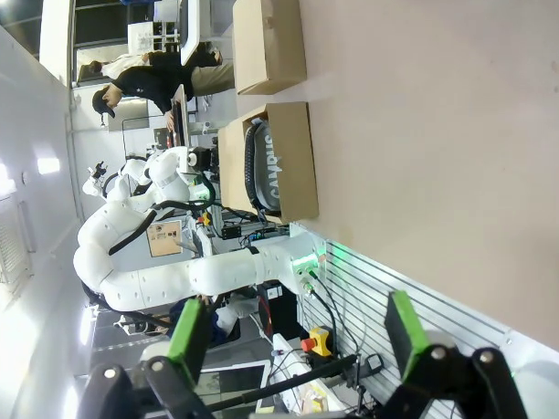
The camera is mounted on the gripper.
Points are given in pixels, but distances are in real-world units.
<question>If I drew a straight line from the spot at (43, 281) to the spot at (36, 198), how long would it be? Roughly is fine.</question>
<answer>About 994 mm</answer>
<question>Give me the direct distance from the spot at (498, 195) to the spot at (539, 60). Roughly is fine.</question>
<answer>About 154 mm</answer>
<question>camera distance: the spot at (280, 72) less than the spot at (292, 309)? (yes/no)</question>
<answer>Yes</answer>
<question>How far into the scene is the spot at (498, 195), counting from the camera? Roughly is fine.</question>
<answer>About 305 mm</answer>
